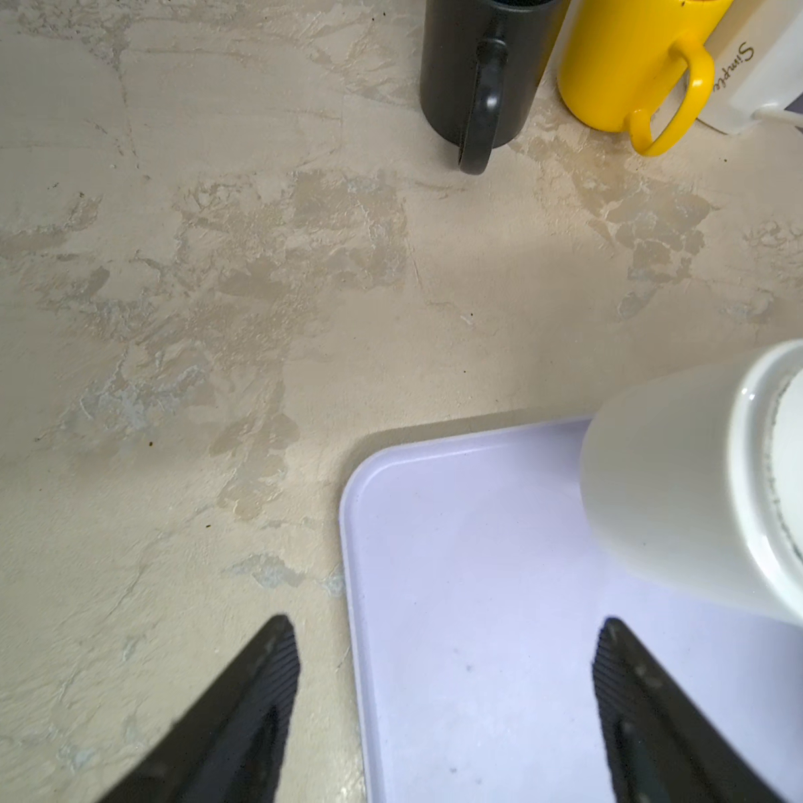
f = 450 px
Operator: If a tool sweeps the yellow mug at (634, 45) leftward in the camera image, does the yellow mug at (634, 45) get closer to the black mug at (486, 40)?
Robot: yes
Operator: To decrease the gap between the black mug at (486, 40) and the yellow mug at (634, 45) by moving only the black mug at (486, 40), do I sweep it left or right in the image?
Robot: right
